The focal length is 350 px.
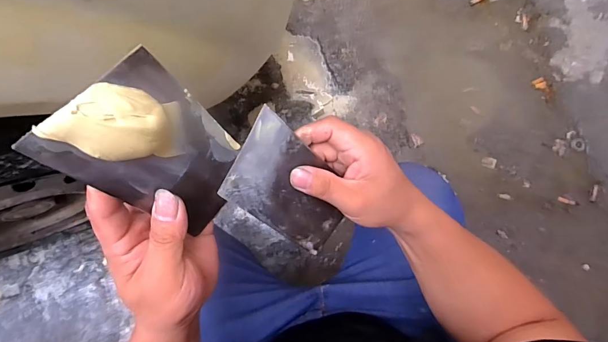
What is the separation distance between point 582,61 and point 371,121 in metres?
0.560

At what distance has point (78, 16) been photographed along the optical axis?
0.844ft

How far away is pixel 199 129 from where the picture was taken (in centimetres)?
21.8

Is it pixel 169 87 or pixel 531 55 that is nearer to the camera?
pixel 169 87

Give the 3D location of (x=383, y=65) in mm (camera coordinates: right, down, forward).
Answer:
(215, -288, 986)

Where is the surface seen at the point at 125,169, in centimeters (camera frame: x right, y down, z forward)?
(-10.1, -0.1, 19.3)

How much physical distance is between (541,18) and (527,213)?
0.521 meters

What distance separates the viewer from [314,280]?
88.0 centimetres

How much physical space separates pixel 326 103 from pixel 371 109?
0.124m

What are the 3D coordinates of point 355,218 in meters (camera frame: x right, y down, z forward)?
(0.043, 0.040, 0.298)

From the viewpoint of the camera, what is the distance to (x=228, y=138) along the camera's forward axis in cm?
24.0

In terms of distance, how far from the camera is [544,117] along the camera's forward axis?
0.956 metres

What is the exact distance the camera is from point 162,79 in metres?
0.186

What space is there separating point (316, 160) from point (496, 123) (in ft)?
2.661

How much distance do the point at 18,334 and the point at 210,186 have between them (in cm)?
96.6

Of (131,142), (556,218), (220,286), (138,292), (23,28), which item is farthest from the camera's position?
(556,218)

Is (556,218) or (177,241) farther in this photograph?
(556,218)

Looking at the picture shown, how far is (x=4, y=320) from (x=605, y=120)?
162.5cm

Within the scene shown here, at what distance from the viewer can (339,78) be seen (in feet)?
3.117

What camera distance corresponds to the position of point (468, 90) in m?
0.943

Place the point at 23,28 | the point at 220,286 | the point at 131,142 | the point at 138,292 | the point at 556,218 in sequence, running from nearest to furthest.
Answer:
the point at 131,142 → the point at 138,292 → the point at 23,28 → the point at 220,286 → the point at 556,218

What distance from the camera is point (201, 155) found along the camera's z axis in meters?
0.229
